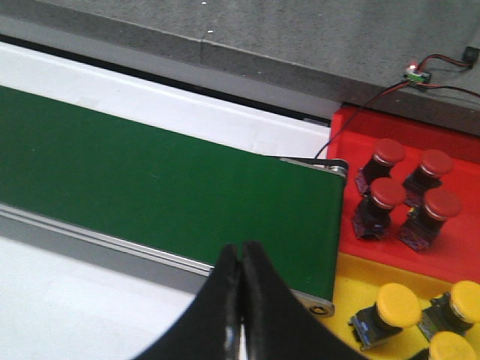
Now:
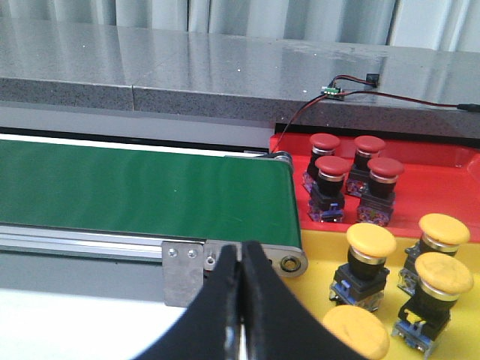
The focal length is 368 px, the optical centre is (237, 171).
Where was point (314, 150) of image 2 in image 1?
[375, 157]
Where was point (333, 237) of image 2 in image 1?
[368, 263]
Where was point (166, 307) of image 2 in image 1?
hidden
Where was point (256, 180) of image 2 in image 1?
[306, 199]
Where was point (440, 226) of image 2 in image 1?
[468, 301]
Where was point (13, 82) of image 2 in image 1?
[84, 16]
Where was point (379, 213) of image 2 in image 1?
[421, 239]
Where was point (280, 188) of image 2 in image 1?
[328, 216]
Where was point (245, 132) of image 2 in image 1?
[310, 102]
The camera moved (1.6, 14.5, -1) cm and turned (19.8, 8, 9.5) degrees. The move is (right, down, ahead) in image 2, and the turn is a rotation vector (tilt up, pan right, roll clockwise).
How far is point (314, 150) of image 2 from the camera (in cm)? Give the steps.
Match in image 1: (375, 157)
Lens distortion: small
Without the rotation = (375, 157) rotated by (-19.8, -8, -9.5) degrees = (329, 266)
Shift in y = 266 − 150 = 116 px
Pixels from centre = 266 − 171 = 95 px
Depth = (focal length × move down − pixels from centre × move ahead) ÷ shift = (368 × 14.5 − 95 × (-1)) ÷ 116 = (5336 − (-95)) ÷ 116 = 5431 ÷ 116 = 46.8 cm
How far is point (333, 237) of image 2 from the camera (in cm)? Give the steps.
Match in image 1: (368, 263)
Lens distortion: small
Without the rotation = (368, 263) rotated by (-19.8, -8, -9.5) degrees = (353, 386)
Shift in y = 386 − 237 = 149 px
Pixels from centre = 386 − 171 = 215 px
Depth = (focal length × move down − pixels from centre × move ahead) ÷ shift = (368 × 14.5 − 215 × (-1)) ÷ 149 = (5336 − (-215)) ÷ 149 = 5551 ÷ 149 = 37.3 cm
